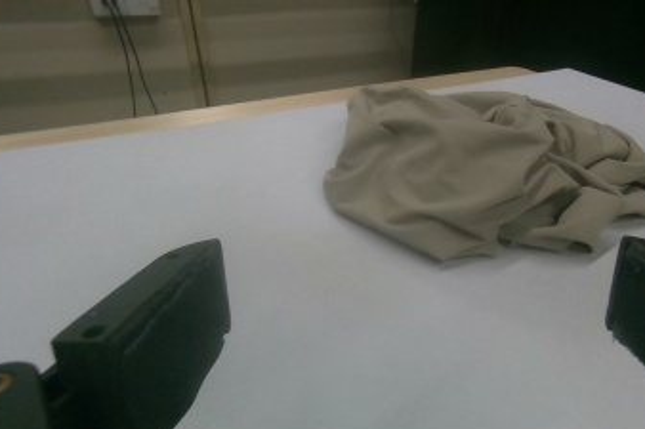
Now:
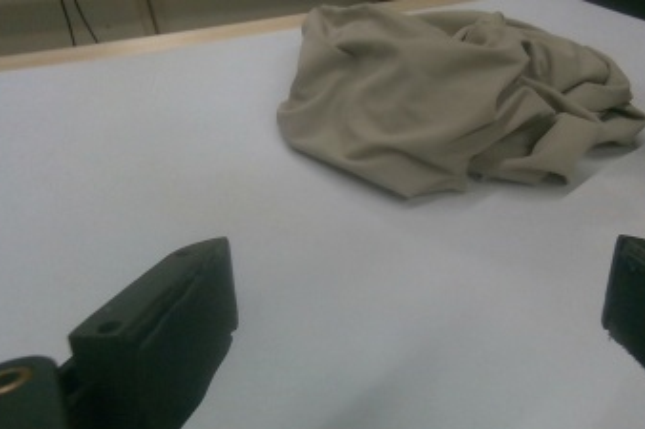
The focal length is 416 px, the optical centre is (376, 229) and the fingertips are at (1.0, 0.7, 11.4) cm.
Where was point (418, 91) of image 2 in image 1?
[453, 165]
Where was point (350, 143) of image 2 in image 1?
[390, 210]
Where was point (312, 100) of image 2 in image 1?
[356, 169]
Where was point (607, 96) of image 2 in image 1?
[628, 171]
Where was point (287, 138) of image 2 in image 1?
[332, 202]
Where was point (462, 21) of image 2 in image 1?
[492, 101]
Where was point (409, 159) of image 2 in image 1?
[444, 225]
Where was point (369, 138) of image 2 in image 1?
[407, 205]
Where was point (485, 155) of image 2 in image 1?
[514, 224]
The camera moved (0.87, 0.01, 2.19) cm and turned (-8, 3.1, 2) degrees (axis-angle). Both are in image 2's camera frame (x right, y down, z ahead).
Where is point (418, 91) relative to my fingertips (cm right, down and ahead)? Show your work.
In image 1: (453, 165)
Lens distortion: small
Corrected for the turn = (453, 165) rotated by (8, -3.1, -2) degrees = (429, 102)
Disparity in x = 429 − 418 = 11 px
Pixels from centre = 429 − 376 = 53 px
Depth = (focal length × move right − pixels from centre × move ahead) / disparity = (416 × 0.87 − 53 × 2.19) / 11 = (361.92 − 116.07) / 11 = 245.85 / 11 = 22.3 cm
Right of the camera = (x − centre x) × depth / focal length = (418 − 376) × 22.3 / 416 = 2.3 cm
Down from the camera = (y − centre y) × depth / focal length = (91 − 229) × 22.3 / 416 = -7.4 cm
From the fingertips = (right, down, depth) − fingertips = (2.3, -7.4, 22.3) − (1.0, 0.7, 11.4) = (1.3, -8.1, 10.9) cm
Between the fingers? no
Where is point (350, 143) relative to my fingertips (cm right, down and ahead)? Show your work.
In image 1: (390, 210)
Lens distortion: small
Corrected for the turn = (390, 210) rotated by (8, -3.1, -2) degrees = (366, 151)
Disparity in x = 366 − 350 = 16 px
Pixels from centre = 366 − 376 = -10 px
Depth = (focal length × move right − pixels from centre × move ahead) / disparity = (416 × 0.87 − (-10) × 2.19) / 16 = (361.92 − (-21.9)) / 16 = 383.82 / 16 = 24.0 cm
Right of the camera = (x − centre x) × depth / focal length = (350 − 376) × 24.0 / 416 = -1.5 cm
Down from the camera = (y − centre y) × depth / focal length = (143 − 229) × 24.0 / 416 = -5.0 cm
From the fingertips = (right, down, depth) − fingertips = (-1.5, -5.0, 24.0) − (1.0, 0.7, 11.4) = (-2.5, -5.7, 12.6) cm
Between the fingers? no
